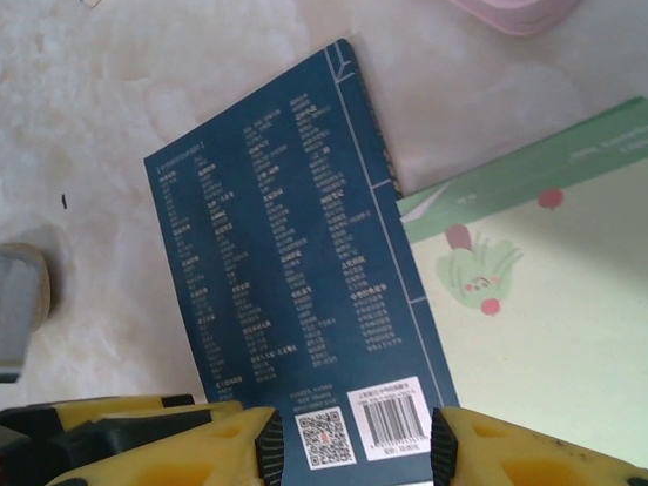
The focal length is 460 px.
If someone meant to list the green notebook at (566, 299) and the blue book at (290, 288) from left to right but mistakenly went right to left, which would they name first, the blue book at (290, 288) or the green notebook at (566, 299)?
The green notebook

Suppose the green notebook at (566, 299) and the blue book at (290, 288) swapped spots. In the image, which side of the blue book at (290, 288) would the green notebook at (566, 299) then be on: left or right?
Left

